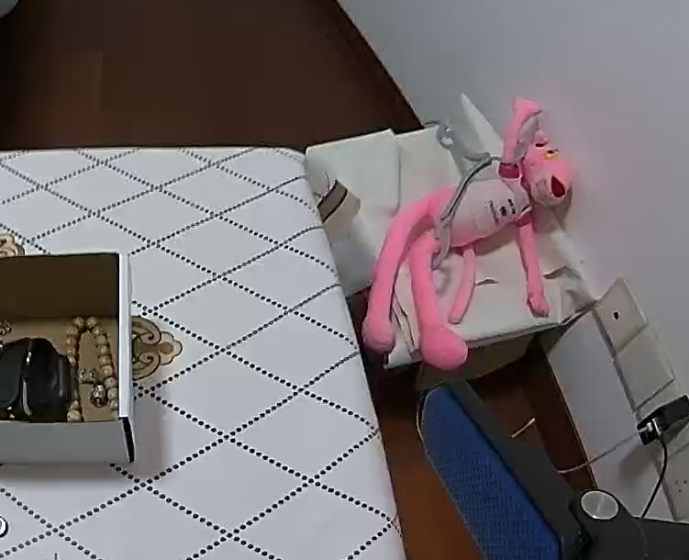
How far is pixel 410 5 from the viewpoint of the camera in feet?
4.091

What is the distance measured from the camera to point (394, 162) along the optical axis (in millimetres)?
961

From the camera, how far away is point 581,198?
827 millimetres

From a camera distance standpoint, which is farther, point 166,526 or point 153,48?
point 153,48

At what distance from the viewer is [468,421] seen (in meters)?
0.099

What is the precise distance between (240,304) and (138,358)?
9.1cm

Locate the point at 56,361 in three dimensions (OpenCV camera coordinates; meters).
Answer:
(-0.189, 0.058, 0.341)

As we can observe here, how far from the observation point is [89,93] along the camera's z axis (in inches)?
50.00

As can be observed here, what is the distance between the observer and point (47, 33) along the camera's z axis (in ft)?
4.642

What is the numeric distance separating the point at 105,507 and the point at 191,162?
1.097 feet

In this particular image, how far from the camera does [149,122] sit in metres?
1.247

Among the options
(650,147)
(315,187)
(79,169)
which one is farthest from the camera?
(650,147)

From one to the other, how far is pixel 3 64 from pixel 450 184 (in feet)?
4.037

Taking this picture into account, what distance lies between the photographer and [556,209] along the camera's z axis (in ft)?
2.874

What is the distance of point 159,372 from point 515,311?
0.601 metres

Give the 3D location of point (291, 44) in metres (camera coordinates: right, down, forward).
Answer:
(-0.138, -0.707, 1.607)

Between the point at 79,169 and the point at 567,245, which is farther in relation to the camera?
the point at 567,245

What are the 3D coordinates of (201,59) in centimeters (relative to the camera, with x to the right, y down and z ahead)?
(-38.2, -61.6, 145.8)

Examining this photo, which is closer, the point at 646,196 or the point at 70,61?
the point at 646,196

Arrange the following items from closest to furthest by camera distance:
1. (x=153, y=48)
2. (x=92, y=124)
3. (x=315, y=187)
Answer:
(x=315, y=187) → (x=92, y=124) → (x=153, y=48)

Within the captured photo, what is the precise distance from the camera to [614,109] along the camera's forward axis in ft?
2.397

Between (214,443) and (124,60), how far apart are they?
1353 mm
